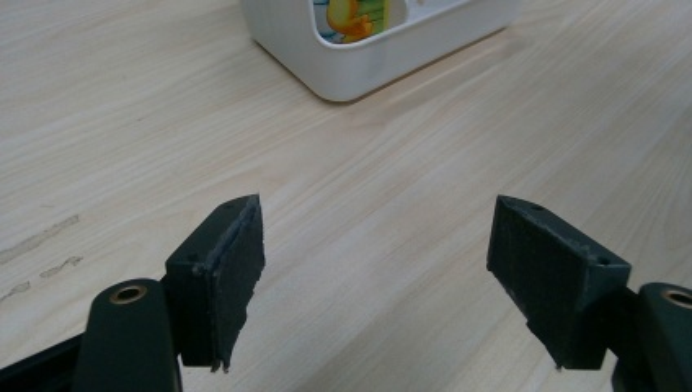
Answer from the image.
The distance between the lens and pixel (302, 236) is 19.2 centimeters.
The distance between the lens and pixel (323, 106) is 25.2 centimeters.
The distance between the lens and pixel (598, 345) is 7.1 centimeters.
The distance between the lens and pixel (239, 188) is 20.9 centimeters.
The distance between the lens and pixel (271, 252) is 18.5 centimeters.
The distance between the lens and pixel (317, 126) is 24.0 centimeters.
